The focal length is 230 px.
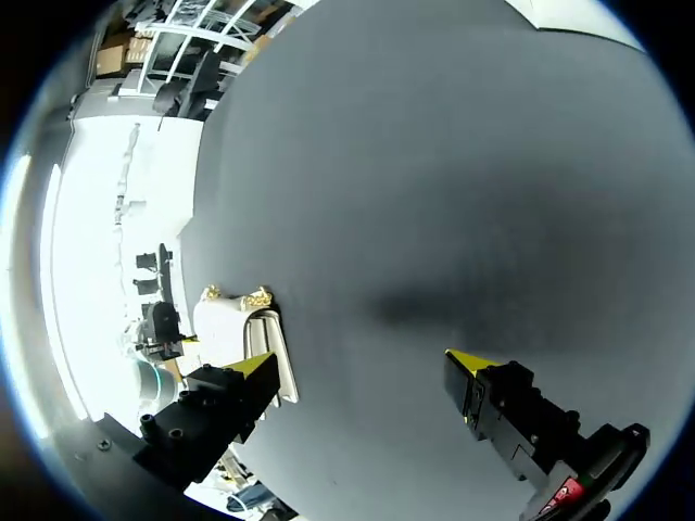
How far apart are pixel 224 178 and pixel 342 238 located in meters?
0.309

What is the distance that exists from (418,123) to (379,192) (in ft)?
0.202

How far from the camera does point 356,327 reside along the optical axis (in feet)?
0.607

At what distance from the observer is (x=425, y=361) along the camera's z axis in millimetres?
152

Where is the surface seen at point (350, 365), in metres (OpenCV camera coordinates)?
(-0.009, 0.086, 0.193)

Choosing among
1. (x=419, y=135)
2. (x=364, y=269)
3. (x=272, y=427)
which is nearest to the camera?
(x=419, y=135)

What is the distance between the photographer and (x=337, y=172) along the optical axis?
0.604 ft

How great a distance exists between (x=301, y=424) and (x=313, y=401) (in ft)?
0.237

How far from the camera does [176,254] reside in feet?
2.217

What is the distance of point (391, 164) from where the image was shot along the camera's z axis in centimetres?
15.4

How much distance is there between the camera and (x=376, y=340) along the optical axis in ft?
0.573

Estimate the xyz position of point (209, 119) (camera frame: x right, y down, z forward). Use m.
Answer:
(-0.428, -0.422, 0.438)

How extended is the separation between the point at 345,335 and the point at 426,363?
7.4 cm

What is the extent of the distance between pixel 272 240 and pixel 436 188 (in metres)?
0.187

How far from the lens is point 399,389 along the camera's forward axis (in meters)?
0.165

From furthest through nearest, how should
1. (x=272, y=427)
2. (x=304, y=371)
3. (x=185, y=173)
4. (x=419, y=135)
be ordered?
(x=185, y=173) > (x=272, y=427) > (x=304, y=371) > (x=419, y=135)

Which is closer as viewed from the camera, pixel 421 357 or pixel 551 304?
pixel 551 304

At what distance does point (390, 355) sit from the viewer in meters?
0.168

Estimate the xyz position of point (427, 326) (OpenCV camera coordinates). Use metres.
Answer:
(0.046, 0.039, 0.150)

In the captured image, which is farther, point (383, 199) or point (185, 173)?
point (185, 173)

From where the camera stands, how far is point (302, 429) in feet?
0.841

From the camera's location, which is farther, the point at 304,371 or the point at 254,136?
the point at 254,136

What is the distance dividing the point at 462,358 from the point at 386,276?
0.280 feet
